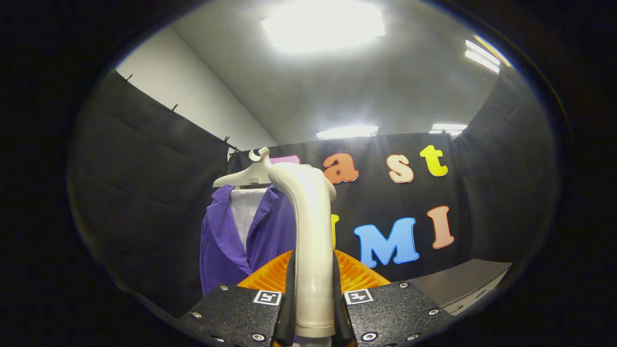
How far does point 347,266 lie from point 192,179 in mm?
1101

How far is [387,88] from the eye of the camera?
1.873 metres

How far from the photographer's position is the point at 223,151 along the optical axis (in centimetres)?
125.6

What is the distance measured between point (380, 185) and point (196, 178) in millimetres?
1181

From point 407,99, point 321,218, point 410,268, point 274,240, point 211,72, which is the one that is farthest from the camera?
point 407,99

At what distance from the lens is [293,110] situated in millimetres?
2561

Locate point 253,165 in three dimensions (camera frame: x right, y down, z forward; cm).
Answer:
(-17.1, -2.9, 49.0)

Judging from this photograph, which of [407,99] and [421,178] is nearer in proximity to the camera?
[421,178]

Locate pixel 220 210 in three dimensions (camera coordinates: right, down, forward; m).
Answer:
(-0.234, 0.111, 0.381)

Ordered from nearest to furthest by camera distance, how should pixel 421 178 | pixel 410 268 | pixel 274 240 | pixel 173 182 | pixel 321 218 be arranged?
pixel 321 218 → pixel 274 240 → pixel 410 268 → pixel 173 182 → pixel 421 178

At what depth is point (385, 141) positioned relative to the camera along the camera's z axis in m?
1.065

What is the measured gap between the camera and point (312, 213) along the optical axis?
0.127 m

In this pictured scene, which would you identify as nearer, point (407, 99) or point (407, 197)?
point (407, 197)

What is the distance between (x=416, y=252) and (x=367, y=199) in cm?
47.1

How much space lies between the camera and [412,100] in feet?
6.430

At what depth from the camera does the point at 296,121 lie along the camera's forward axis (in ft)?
9.369

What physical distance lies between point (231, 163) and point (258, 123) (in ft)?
6.307

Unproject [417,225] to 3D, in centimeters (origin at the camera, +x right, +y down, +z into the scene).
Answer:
(60.6, 32.7, 71.7)

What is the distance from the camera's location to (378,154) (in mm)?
1023

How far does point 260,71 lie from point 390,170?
2084mm

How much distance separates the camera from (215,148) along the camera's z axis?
46.29 inches

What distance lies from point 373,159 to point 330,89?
5.473 ft

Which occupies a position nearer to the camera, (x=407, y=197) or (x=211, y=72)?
(x=407, y=197)
